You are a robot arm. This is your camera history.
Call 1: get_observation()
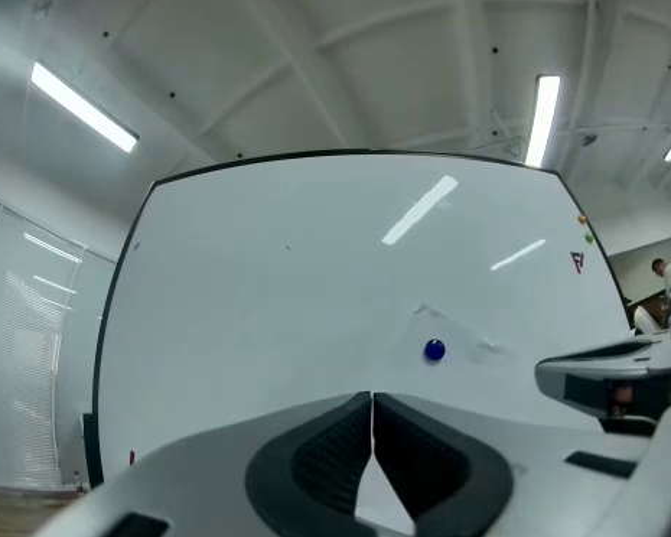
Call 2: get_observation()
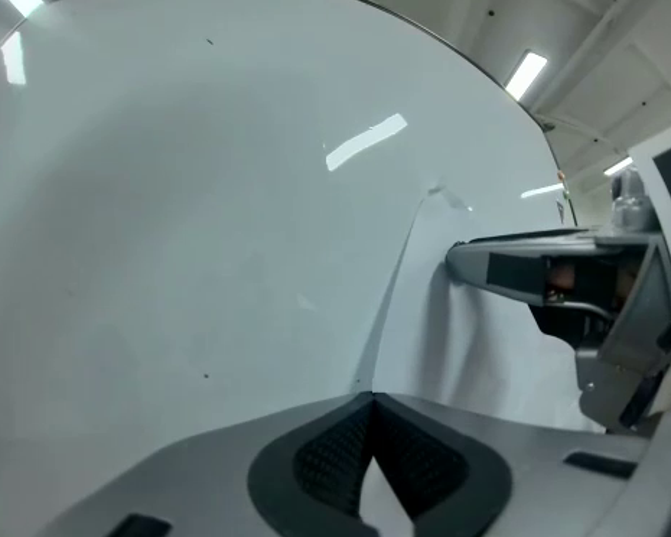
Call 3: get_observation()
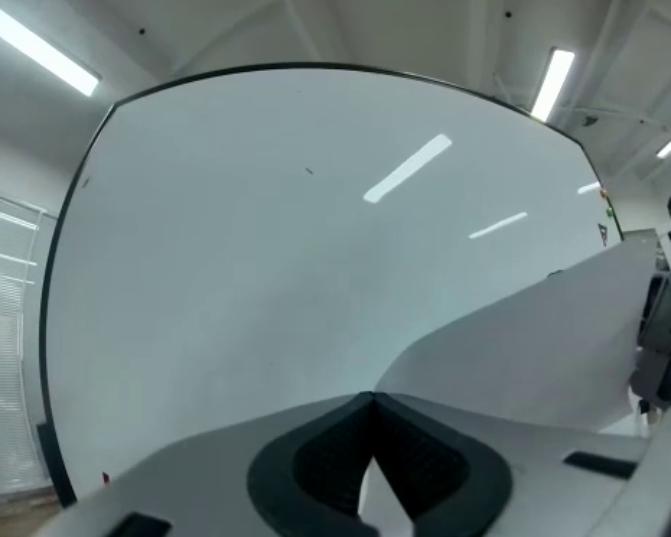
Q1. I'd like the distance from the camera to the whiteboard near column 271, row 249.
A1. 8.8 in

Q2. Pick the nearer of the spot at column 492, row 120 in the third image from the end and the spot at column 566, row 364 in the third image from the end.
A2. The spot at column 566, row 364 in the third image from the end

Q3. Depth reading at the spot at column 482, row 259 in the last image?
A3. 9.1 in

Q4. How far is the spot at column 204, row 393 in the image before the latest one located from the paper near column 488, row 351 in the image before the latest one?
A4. 8.6 in

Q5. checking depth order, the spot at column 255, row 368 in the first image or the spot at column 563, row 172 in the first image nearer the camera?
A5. The spot at column 255, row 368 in the first image

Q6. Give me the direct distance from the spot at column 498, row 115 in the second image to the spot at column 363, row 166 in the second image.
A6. 14.2 in

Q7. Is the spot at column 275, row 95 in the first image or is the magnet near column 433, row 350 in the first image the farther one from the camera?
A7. The spot at column 275, row 95 in the first image

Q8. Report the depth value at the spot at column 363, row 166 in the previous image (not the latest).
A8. 5.9 in

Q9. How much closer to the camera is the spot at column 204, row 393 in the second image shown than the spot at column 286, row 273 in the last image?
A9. 4.8 in

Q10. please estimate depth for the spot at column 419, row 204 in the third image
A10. 9.8 in

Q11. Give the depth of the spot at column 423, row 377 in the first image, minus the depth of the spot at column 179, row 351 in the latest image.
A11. 2.8 in

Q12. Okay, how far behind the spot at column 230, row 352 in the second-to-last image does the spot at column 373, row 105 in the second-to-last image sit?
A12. 2.6 in

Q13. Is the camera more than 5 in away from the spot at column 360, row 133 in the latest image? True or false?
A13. True

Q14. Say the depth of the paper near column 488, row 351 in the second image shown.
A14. 6.3 in

